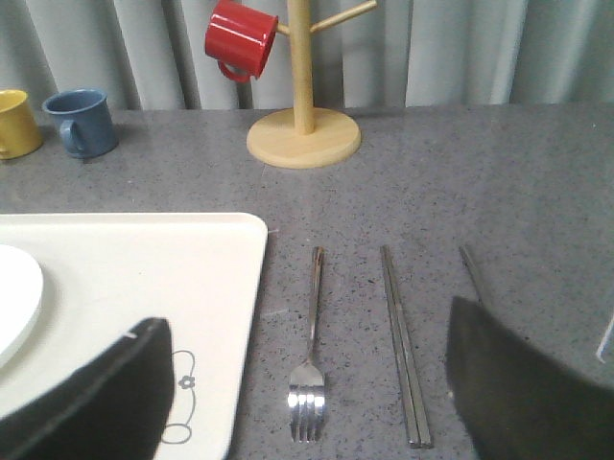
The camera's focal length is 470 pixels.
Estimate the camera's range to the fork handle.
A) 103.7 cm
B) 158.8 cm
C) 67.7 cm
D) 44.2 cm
D
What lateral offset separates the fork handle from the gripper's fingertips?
0.9 cm right
